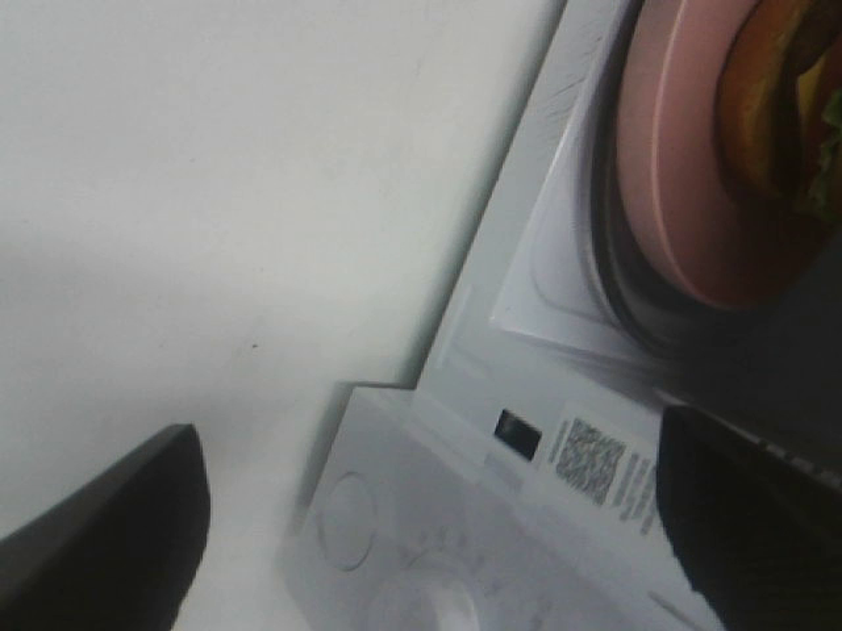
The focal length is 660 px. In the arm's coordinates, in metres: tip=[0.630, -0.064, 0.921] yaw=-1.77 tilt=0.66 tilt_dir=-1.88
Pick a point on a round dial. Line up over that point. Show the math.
Round dial: pixel (441, 605)
Spot straight below the gripper: (148, 237)
Gap right in the picture ≈ 0.039 m
Gap up in the picture ≈ -0.099 m
Picture right, in the arm's axes = (cos(yaw), sin(yaw)) = (cos(-1.77), sin(-1.77)) = (-0.198, -0.980)
Picture up, in the arm's axes = (-sin(yaw), cos(yaw)) = (0.980, -0.198)
Move = gap right × picture right + gap up × picture up = 0.039 × (-0.198, -0.980) + (-0.099) × (0.980, -0.198) = (-0.105, -0.019) m
New position = tip + move = (0.630, -0.064) + (-0.105, -0.019) = (0.525, -0.083) m
Length of the move = √((-0.105)² + (-0.019)²) = 0.107 m
Already lined up (within 0.02 m)? 0.107 ≥ 0.02, so no
